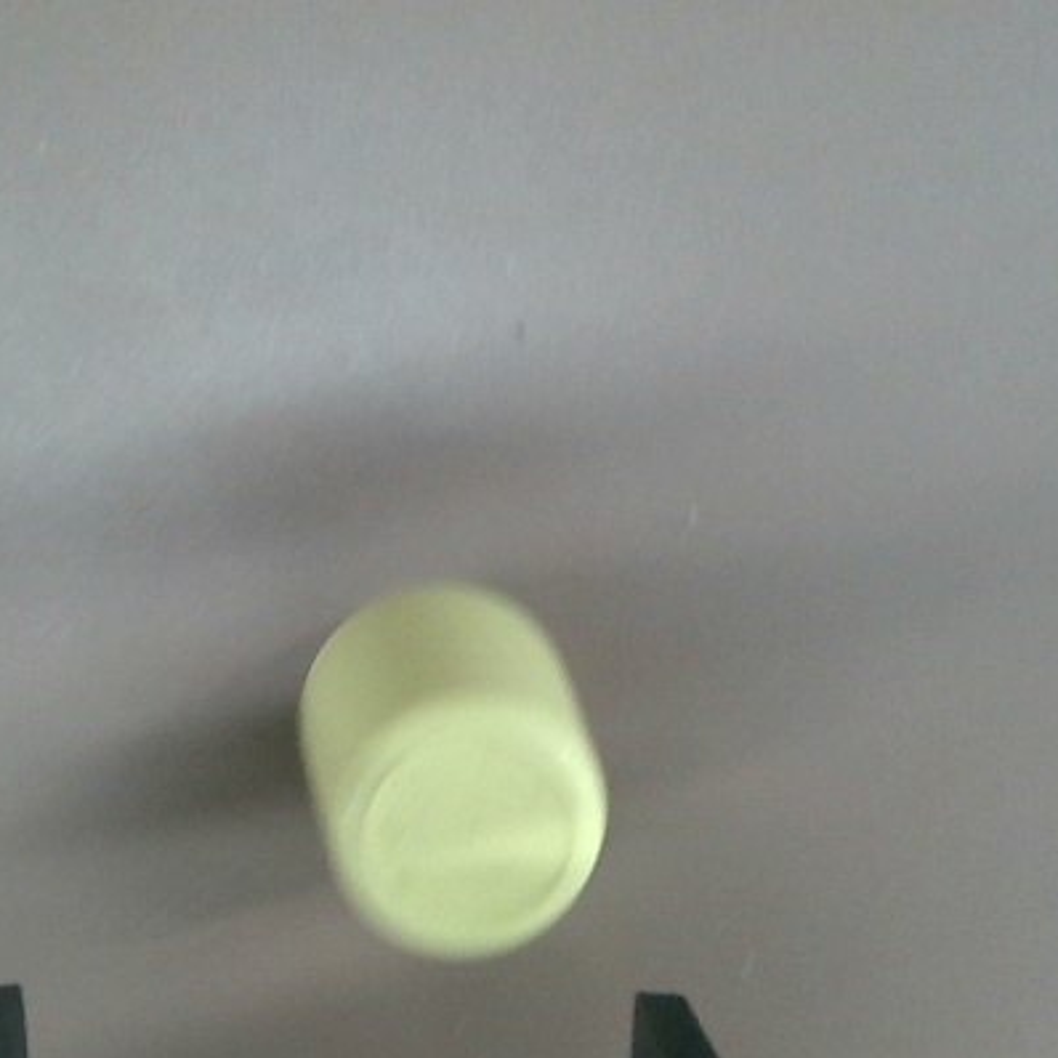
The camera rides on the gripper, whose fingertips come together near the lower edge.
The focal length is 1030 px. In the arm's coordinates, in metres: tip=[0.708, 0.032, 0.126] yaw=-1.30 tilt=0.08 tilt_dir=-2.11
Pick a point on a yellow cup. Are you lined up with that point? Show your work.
Yellow cup: pixel (458, 785)
Spot straight below the gripper: (341, 890)
Error right in the picture ≈ 0.024 m
Error up in the picture ≈ 0.022 m
Picture right, in the arm's axes = (cos(yaw), sin(yaw)) = (cos(-1.30), sin(-1.30)) = (0.267, -0.964)
Picture up, in the arm's axes = (-sin(yaw), cos(yaw)) = (0.964, 0.267)
Move = error right × picture right + error up × picture up = 0.024 × (0.267, -0.964) + 0.022 × (0.964, 0.267) = (0.028, -0.017) m
Goal = tip + move = (0.708, 0.032) + (0.028, -0.017) = (0.736, 0.015) m
Distance to move = √(0.028² + (-0.017)²) = 0.033 m
Lined up (within 0.02 m)? 0.033 ≥ 0.02, so no
